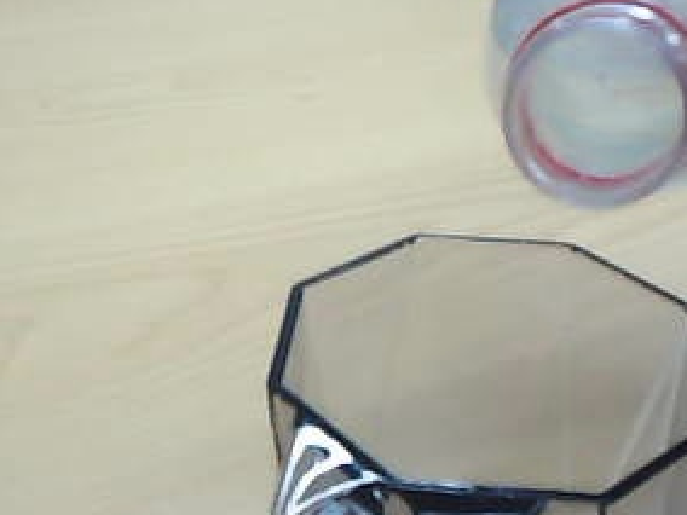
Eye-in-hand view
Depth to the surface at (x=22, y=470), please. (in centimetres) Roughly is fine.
About 32 centimetres from the camera.
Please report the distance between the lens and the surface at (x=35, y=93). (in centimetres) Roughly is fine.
Looks like 55 centimetres.
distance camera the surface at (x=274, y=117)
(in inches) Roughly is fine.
Approximately 21 inches.
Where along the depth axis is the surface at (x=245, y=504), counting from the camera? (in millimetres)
It's roughly 305 millimetres from the lens.
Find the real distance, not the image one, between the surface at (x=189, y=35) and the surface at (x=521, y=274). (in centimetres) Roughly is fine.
Estimated: 44 centimetres.
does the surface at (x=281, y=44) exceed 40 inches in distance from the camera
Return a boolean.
false
